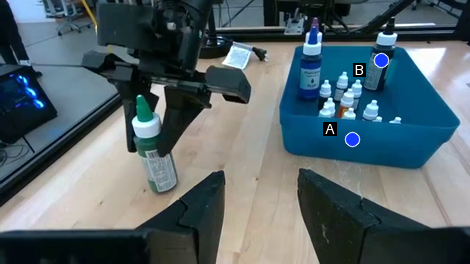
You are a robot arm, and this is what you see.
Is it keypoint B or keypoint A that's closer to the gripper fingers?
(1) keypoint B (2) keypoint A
(2) keypoint A
